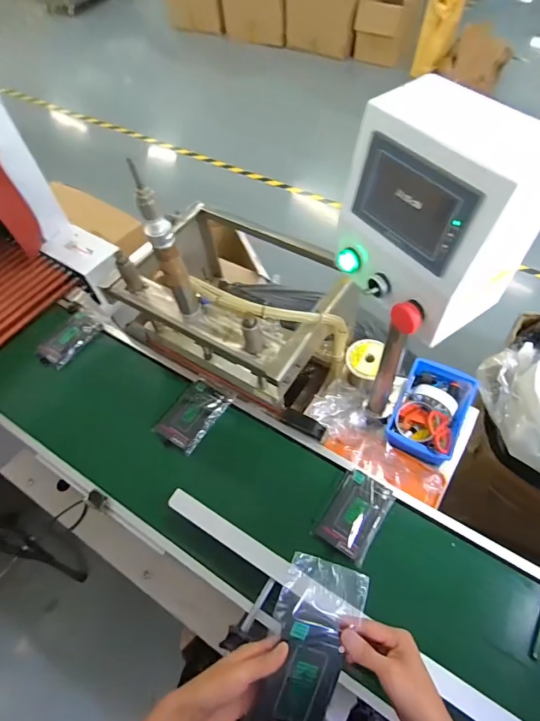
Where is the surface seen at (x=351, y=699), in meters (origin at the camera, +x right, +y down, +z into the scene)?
(0.122, 0.510, 0.570)

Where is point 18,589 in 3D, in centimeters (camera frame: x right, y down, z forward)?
(-79.8, 73.0, 127.3)

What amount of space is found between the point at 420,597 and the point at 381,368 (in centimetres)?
38.6

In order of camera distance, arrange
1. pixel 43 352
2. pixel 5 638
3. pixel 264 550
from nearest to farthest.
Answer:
pixel 264 550 → pixel 43 352 → pixel 5 638

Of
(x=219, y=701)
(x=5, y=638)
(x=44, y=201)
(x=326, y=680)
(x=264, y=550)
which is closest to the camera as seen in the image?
(x=219, y=701)

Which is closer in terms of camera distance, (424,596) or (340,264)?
(340,264)

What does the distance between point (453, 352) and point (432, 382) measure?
5.335 ft

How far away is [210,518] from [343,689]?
322 millimetres

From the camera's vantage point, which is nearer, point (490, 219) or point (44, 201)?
point (490, 219)

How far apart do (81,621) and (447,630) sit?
118.2 centimetres

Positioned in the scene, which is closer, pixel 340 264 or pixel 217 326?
pixel 340 264

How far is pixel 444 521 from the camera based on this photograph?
0.640m

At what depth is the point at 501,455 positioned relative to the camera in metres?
0.914

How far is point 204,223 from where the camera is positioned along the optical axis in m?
0.872

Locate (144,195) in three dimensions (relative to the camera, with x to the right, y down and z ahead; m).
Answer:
(-0.149, -0.196, 0.491)

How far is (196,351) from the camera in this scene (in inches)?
30.90

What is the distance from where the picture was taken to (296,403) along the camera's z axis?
86.5cm

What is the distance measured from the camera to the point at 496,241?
361 mm

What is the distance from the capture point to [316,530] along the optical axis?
25.25 inches

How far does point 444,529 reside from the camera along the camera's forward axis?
0.635 m

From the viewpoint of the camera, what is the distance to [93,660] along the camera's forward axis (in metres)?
1.220

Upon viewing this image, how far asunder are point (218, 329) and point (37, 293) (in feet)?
2.006

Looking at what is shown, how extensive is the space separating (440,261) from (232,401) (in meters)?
0.502
